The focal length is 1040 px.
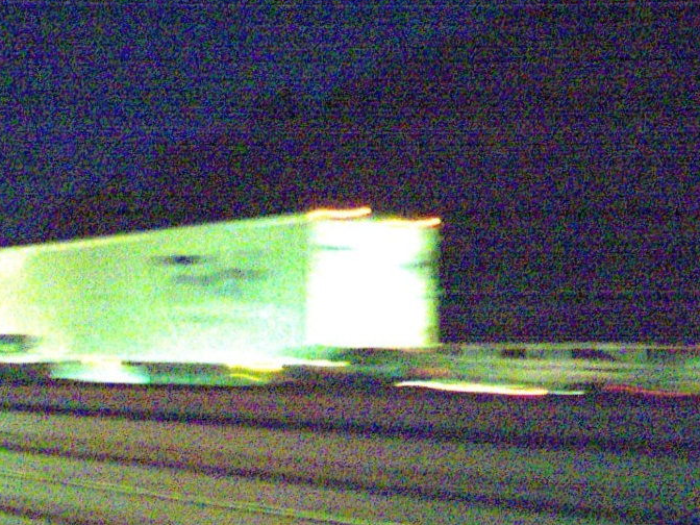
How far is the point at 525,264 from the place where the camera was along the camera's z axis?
220ft

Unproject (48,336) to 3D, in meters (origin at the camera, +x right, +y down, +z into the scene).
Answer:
(-7.77, 1.90, 26.95)

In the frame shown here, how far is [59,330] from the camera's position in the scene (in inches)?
1045

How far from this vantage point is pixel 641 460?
2.88m

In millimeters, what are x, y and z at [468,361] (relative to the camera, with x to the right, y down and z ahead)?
(1650, 1346, 14310)

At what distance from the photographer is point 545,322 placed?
7461cm

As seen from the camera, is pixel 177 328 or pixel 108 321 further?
pixel 108 321

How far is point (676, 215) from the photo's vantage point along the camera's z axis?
237 feet

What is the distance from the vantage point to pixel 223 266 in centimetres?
2221

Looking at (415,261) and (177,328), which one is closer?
(415,261)

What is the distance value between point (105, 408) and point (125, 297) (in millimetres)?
20121

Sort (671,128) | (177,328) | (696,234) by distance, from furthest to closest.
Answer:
(671,128) > (696,234) > (177,328)

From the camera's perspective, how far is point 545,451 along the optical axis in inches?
122

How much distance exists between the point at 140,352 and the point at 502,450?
21.6m

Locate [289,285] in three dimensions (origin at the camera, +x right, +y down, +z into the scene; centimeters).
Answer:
(-120, 48, 2075)

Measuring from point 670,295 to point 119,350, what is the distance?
4609cm

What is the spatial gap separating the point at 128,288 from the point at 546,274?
55350mm

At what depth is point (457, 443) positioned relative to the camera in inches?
129

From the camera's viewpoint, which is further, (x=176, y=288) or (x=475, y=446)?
(x=176, y=288)

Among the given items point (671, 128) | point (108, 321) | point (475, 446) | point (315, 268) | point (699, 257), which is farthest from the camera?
point (671, 128)

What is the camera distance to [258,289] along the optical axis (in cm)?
2141

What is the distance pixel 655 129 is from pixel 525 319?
19.0 m

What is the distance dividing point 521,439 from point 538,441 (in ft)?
0.81
